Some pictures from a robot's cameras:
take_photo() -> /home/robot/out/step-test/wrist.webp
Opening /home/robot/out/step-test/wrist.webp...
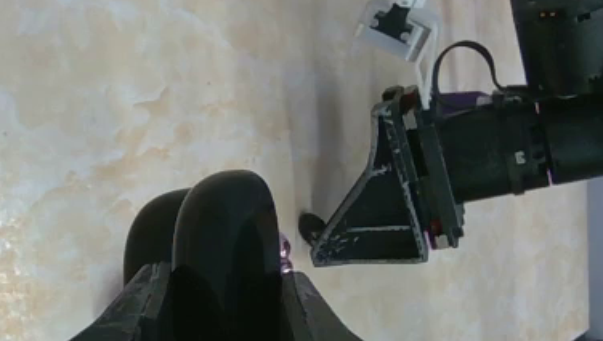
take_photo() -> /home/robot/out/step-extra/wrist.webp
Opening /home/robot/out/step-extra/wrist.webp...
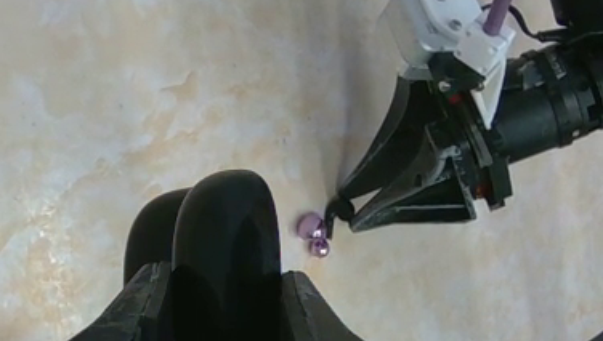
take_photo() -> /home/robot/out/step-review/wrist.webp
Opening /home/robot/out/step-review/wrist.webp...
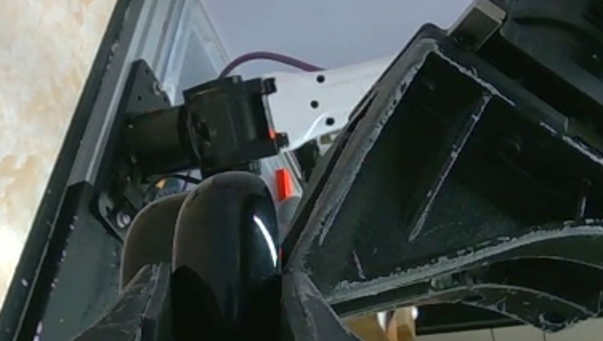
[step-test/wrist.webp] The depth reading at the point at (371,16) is 0.425 m.
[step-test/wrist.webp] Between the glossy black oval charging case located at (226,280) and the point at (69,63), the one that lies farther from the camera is the point at (69,63).
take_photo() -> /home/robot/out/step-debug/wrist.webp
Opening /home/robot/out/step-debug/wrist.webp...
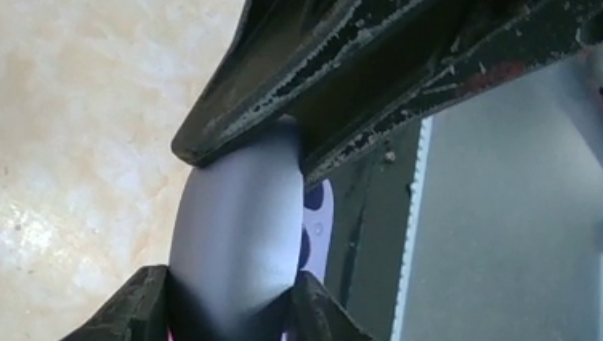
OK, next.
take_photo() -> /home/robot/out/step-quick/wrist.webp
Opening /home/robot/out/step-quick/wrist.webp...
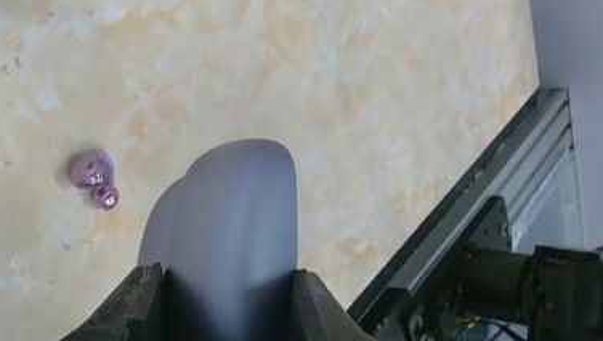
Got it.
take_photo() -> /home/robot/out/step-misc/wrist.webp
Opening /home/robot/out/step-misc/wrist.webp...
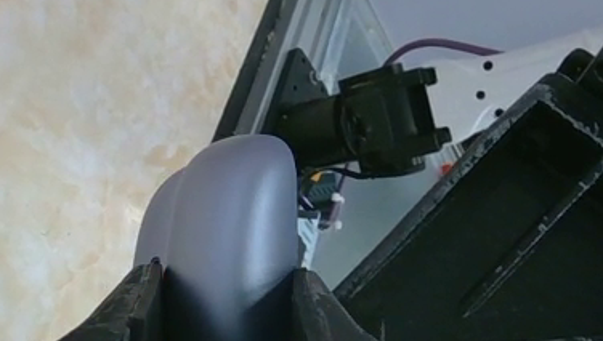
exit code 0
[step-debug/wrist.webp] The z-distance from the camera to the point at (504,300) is 0.652 m.
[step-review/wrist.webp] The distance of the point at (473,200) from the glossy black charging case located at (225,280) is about 0.088 m.
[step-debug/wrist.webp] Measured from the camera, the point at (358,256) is 0.509 m away.
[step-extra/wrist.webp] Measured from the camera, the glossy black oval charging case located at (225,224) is 0.141 m away.
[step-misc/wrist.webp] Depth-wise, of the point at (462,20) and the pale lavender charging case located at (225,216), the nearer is the pale lavender charging case located at (225,216).
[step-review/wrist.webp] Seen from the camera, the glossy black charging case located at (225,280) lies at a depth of 0.137 m.
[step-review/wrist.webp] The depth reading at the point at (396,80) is 0.194 m.
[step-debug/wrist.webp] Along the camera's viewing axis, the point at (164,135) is 0.407 m out.
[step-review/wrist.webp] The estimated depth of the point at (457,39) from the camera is 0.208 m.
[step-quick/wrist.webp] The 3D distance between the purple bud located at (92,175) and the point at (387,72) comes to 0.284 m.
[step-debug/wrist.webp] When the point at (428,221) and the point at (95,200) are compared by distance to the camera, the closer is the point at (95,200).
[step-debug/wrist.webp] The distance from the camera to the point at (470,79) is 0.135 m.
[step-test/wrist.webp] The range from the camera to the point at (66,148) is 0.352 m.
